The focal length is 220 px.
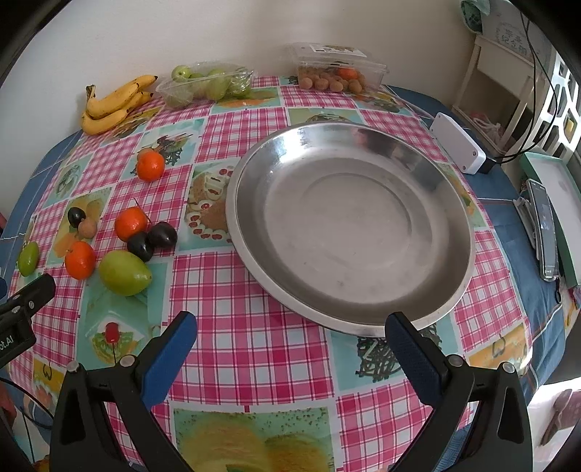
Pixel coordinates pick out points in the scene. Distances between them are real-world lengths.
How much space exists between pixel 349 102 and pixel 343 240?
0.935 feet

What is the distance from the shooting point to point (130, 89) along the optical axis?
28.8 centimetres

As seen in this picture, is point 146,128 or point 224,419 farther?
point 146,128

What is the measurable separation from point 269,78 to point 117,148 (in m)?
0.348

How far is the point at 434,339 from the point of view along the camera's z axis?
0.479 feet

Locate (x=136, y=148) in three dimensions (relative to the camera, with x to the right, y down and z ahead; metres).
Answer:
(-0.244, -0.162, 0.267)

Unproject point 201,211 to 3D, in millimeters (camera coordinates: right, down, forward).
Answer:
(-87, -37, 206)

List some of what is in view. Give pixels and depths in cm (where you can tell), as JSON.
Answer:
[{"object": "empty steel plate", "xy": [350, 225], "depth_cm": 20.0}, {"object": "phone", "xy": [544, 232]}]

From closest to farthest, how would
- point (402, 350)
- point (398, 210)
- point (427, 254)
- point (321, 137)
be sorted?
point (402, 350) < point (427, 254) < point (398, 210) < point (321, 137)

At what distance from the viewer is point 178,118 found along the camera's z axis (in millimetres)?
296

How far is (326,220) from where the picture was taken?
20.2 centimetres

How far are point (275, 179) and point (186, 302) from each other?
0.475 ft

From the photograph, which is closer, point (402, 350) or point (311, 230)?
point (402, 350)

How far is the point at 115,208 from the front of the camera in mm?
210

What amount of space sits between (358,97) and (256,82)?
0.710ft

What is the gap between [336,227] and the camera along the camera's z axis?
0.198 metres

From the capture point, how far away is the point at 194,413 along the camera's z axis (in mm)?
118

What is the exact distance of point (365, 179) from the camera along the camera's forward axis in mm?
228
